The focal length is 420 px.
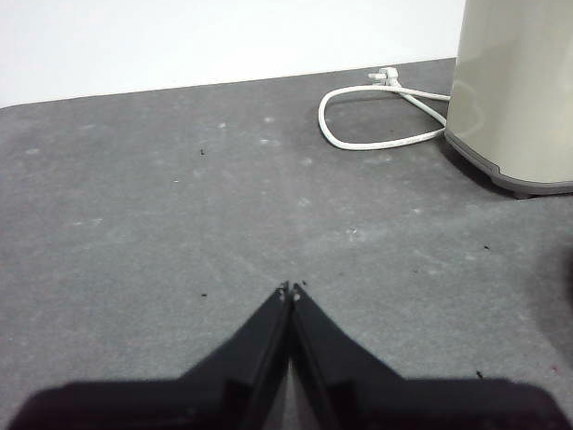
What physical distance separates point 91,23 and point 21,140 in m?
0.219

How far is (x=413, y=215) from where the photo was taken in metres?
0.371

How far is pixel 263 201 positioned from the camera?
0.408 metres

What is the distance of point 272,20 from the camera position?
27.87 inches

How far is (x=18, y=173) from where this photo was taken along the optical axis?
49.0 cm

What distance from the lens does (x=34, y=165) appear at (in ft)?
1.646

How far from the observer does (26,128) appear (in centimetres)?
60.7

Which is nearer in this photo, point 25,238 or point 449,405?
point 449,405

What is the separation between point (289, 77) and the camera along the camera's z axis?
747 mm

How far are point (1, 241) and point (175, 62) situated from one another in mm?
440

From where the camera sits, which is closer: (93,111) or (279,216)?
(279,216)

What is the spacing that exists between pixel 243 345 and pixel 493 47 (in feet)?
1.180

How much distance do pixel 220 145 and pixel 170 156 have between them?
0.061 metres

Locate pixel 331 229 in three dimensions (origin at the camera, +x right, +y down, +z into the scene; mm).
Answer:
(38, 13, 362)

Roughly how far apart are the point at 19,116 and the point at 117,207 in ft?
1.215

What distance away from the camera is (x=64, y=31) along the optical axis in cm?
65.3

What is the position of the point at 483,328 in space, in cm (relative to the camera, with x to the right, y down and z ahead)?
(12.3, 7.1, 26.6)

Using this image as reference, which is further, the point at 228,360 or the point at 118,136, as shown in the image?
the point at 118,136

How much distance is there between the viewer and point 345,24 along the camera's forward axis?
2.415 ft

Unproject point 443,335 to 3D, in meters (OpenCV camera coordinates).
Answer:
(0.098, 0.075, 0.264)

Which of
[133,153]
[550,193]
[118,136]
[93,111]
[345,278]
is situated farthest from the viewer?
[93,111]

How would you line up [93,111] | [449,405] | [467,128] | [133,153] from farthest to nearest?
[93,111], [133,153], [467,128], [449,405]

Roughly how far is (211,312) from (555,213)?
0.976 ft
